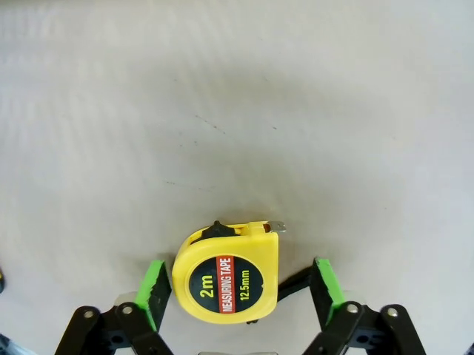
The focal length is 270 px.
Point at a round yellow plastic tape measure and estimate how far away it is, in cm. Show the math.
Position in the image: (227, 279)
Edge pixels: (172, 272), (277, 272)
Span in the image = 277 - 172 = 105 px
True span: about 5.4 cm
Depth = focal length * true span / span in the image = 270 * 5.4 / 105 = 13.9 cm
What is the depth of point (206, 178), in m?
0.14
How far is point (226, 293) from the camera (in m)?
0.14
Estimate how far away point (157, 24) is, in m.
0.11
